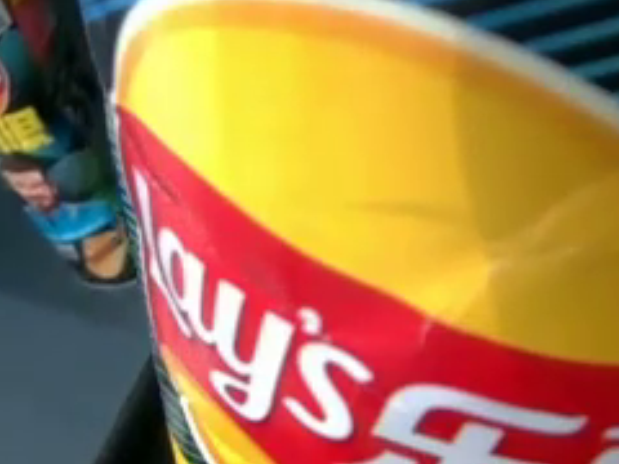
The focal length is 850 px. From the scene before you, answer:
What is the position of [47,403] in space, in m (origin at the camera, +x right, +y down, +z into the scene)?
(-0.134, 0.088, 0.433)

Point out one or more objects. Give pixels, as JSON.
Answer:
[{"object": "tall chip can", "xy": [493, 418]}]

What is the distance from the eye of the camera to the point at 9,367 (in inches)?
17.78

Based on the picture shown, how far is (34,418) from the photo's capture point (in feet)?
1.408

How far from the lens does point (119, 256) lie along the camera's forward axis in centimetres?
43.8

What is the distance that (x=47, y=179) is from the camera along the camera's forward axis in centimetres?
38.6

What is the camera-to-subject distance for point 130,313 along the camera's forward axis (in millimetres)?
456

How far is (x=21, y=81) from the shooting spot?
0.349 metres

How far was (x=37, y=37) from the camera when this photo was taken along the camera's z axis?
349 millimetres

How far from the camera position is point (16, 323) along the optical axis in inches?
18.43
